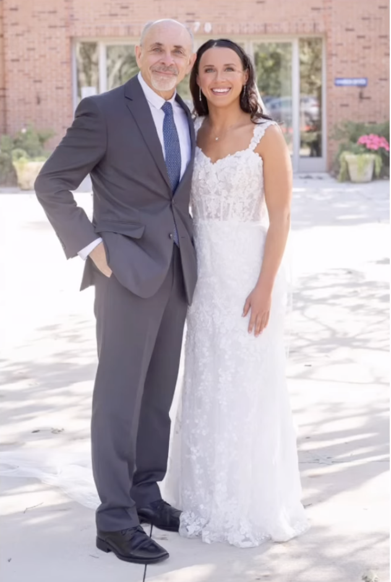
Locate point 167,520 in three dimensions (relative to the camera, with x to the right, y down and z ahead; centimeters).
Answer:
(-12, 96, 403)

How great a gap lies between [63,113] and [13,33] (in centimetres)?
221

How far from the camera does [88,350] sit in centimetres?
734

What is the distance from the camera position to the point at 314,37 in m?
23.4

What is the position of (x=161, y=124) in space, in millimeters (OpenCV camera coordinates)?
(-134, -646, 3748)

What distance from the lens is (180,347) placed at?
397 centimetres

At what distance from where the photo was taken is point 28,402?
19.6 ft

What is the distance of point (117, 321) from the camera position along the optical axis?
3721 mm

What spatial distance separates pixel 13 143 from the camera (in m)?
22.0

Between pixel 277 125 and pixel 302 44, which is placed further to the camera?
pixel 302 44

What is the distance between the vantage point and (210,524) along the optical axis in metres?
3.93

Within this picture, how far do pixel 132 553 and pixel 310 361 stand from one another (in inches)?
136

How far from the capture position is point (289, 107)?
77.5 feet

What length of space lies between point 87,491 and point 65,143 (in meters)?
1.72

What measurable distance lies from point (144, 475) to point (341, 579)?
3.19 feet

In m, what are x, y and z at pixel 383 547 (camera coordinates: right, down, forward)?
(0.75, 1.02, 3.84)

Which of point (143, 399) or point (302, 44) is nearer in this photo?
point (143, 399)

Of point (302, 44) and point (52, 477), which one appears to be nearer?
point (52, 477)

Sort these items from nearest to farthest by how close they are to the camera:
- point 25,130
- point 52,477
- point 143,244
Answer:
1. point 143,244
2. point 52,477
3. point 25,130

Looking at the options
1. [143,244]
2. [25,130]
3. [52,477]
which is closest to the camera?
[143,244]

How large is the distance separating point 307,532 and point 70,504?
1094 mm

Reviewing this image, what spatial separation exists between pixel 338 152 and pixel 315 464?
17.5 meters

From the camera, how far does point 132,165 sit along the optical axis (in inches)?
143
